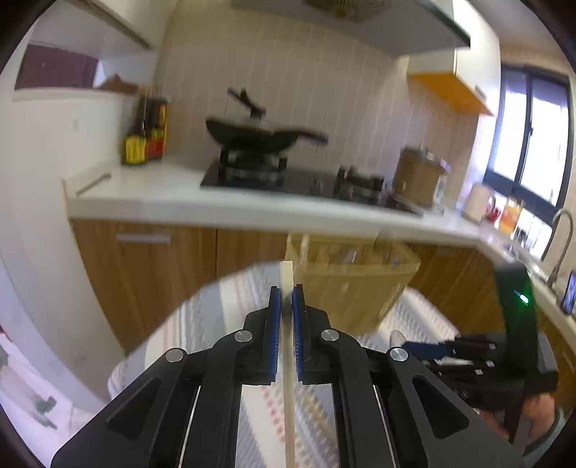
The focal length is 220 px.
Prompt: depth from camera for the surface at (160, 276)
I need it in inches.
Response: 19.1 in

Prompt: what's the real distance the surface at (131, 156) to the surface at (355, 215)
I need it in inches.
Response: 27.9 in

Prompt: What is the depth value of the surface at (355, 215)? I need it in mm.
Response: 521 mm

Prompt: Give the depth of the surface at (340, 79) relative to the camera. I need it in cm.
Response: 83.6 cm

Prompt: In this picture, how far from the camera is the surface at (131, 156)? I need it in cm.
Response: 55.1 cm

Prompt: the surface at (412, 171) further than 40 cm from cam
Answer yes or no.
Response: Yes

